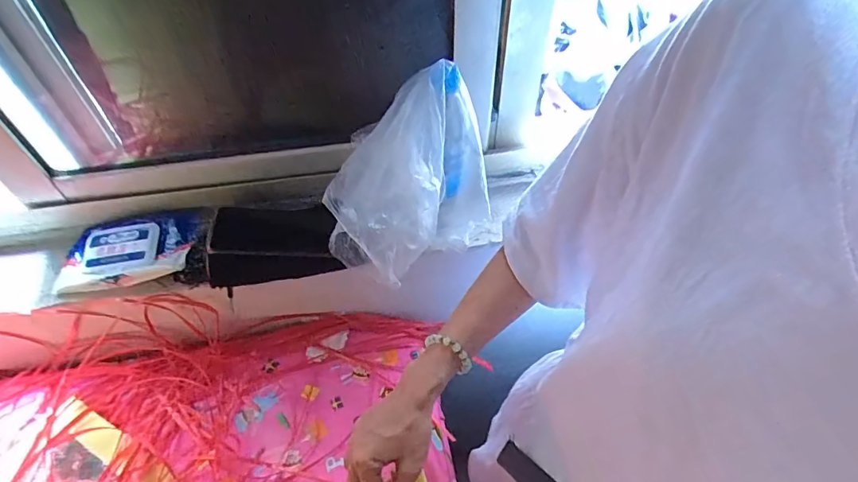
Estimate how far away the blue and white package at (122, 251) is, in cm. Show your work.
Edges: (53, 291), (209, 212)
True size ~ 22.6 cm
Size in the image = sqrt((209 - 53)**2 + (291 - 212)**2) = 175 px
Focal length ~ 450 px
Depth = focal length * true size / size in the image = 450 * 22.6 / 175 = 58.1 cm
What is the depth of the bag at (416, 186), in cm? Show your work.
Edges: (465, 83), (332, 253)
True size ~ 23.9 cm
Size in the image = sqrt((465 - 332)**2 + (253 - 83)**2) = 216 px
Depth = focal length * true size / size in the image = 450 * 23.9 / 216 = 49.8 cm
